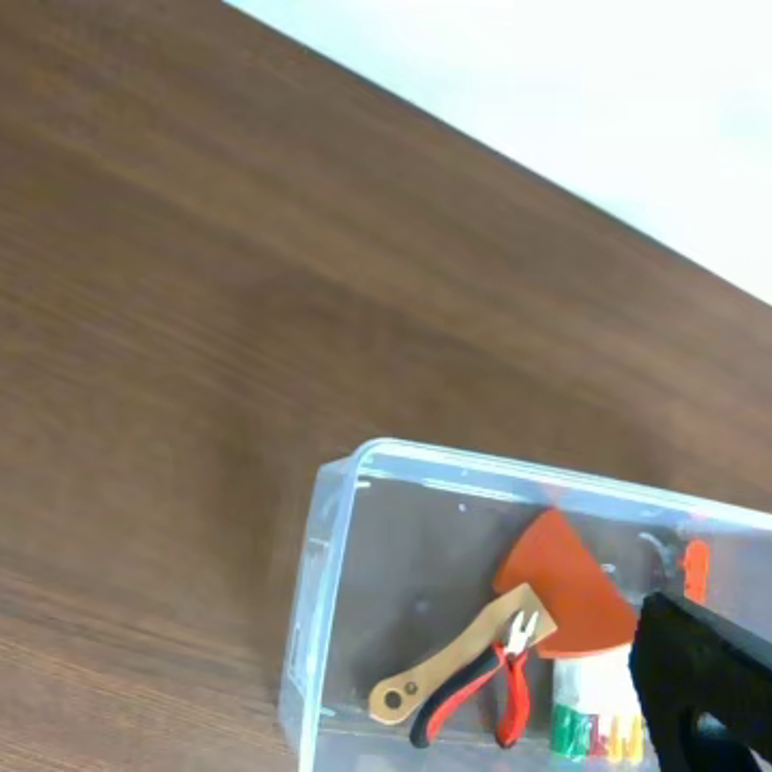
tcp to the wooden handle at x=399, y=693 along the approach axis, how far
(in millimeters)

It's 232 mm.

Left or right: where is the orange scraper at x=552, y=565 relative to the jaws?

For the orange scraper at x=552, y=565, it's right.

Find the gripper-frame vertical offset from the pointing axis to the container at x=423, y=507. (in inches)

For the arm to point straight at the container at x=423, y=507, its up/down shift in the gripper's frame is 8.1 in down.

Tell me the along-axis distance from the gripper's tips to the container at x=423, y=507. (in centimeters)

31.6 cm more.

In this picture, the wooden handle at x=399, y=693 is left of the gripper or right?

I'm going with right.

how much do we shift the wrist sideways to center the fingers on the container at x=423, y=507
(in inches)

It's 3.0 in to the right.

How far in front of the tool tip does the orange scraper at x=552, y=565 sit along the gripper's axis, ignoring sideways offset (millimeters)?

The orange scraper at x=552, y=565 is 295 mm ahead.

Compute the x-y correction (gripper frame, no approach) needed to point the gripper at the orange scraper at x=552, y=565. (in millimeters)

Go 163 mm to the right and 238 mm down.

